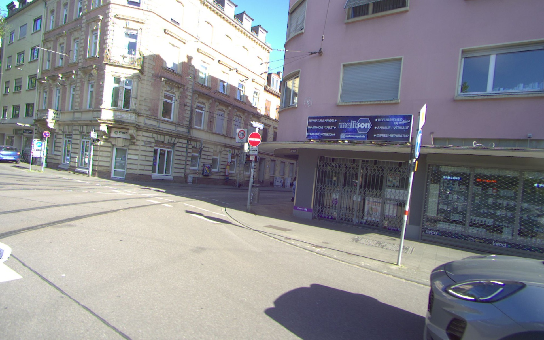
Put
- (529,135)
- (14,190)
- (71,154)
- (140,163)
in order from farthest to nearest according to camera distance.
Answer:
(71,154), (140,163), (14,190), (529,135)

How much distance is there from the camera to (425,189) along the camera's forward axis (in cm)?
925

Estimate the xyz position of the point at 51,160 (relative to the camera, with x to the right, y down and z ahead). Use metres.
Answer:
(-19.54, -1.44, 24.65)

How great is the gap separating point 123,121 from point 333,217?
53.7 feet

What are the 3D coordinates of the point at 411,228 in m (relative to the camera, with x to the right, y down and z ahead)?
(4.71, 1.66, 9.52)

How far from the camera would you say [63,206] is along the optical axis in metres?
7.87

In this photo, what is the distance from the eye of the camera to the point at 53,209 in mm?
7212

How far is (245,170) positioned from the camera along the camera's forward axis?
30.8m

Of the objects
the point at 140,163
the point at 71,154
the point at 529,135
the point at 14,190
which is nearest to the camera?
the point at 529,135

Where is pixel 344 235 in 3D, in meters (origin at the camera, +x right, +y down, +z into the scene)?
(2.26, 1.76, 8.80)

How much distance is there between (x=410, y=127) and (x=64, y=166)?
26.3 meters

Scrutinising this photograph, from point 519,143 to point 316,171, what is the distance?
6446mm

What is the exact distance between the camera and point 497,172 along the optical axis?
27.7 feet

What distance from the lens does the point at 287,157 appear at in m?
14.8

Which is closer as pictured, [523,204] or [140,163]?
[523,204]

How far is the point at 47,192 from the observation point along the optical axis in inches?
399

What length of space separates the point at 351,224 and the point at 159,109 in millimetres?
17506

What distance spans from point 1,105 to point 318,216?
40546mm

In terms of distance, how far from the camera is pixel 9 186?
10.6m

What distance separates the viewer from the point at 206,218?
29.6 ft

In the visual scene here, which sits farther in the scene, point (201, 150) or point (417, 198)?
point (201, 150)

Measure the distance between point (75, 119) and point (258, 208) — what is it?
60.5 ft

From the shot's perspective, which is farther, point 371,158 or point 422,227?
point 371,158
